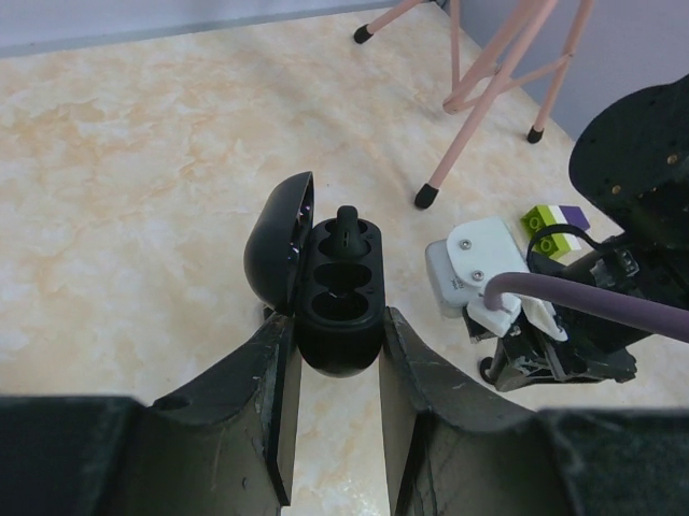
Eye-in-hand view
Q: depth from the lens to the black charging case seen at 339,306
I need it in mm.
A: 124 mm
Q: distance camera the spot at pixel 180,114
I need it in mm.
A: 459 mm
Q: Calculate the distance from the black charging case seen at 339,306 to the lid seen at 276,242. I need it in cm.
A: 2.4 cm
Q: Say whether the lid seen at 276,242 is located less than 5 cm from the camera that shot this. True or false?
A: False
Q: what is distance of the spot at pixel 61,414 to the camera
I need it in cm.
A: 3.4 cm
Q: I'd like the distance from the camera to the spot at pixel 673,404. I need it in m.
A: 0.518 m
